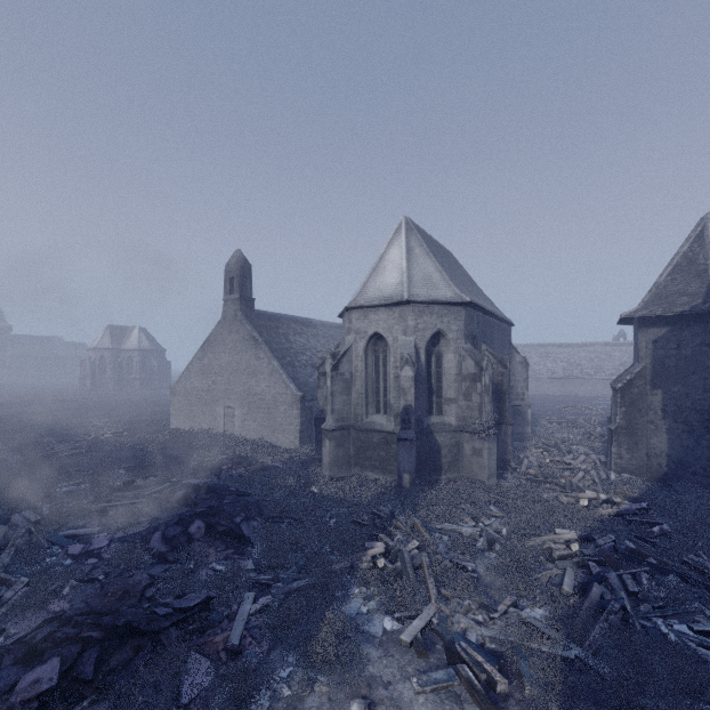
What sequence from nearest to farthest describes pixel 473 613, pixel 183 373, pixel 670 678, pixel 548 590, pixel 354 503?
1. pixel 670 678
2. pixel 473 613
3. pixel 548 590
4. pixel 354 503
5. pixel 183 373

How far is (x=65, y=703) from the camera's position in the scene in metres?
5.04

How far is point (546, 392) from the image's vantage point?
62.2m

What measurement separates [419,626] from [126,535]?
8203 millimetres

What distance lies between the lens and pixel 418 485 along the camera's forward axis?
13.8 metres

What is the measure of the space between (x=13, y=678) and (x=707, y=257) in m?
23.3

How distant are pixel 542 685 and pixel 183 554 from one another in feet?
26.6

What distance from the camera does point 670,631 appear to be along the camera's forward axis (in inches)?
260

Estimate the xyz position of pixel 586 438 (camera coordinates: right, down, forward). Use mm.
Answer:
(15501, 5636, 24346)

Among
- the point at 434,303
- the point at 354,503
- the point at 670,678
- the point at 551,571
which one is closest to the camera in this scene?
the point at 670,678

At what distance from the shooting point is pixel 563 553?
9.10m

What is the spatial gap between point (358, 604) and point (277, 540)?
297 centimetres

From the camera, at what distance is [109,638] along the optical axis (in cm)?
594

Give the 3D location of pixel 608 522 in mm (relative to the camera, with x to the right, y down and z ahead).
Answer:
(7842, 5167, 11188)

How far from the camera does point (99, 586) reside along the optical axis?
764 centimetres

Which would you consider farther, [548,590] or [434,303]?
[434,303]

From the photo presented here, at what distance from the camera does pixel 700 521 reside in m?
11.1

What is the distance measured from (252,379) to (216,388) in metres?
4.01

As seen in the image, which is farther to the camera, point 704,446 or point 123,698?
point 704,446

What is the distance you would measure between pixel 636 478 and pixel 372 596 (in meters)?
13.3

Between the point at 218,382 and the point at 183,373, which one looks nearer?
the point at 218,382

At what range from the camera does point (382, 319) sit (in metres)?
15.3

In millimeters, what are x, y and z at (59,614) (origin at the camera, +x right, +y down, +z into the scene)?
(-5460, 4811, 6765)
